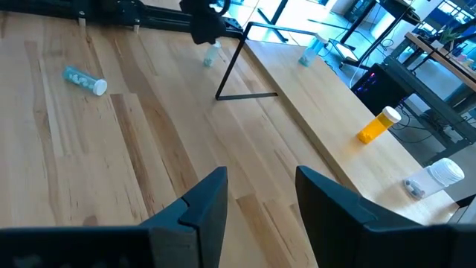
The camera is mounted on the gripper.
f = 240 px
Operator: How far off is the light blue bottle at <94, 84> from whoever took this picture? Report lengths in m.
Robot: 0.39 metres
Operator: How far does the camera sit from the orange bottle at <389, 117>? Report lengths in m.
Robot: 0.34 metres
Operator: right of the claw: the orange bottle at <389, 117>? Write 1 for yes and 0 for no.
Robot: 1
